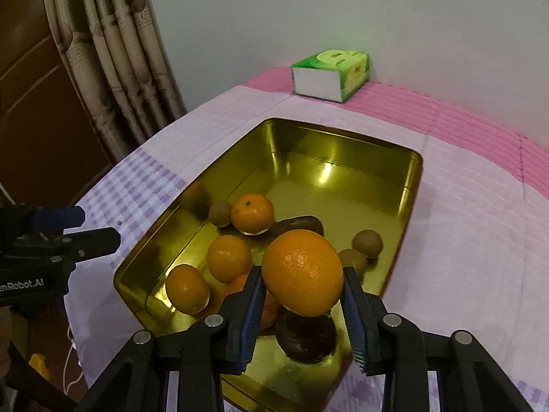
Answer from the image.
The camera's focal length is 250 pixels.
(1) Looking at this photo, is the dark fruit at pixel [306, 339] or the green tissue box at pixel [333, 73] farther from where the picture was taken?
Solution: the green tissue box
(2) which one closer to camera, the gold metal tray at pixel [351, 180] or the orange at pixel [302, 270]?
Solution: the orange
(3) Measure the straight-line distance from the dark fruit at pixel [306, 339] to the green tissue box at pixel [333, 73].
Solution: around 35.7cm
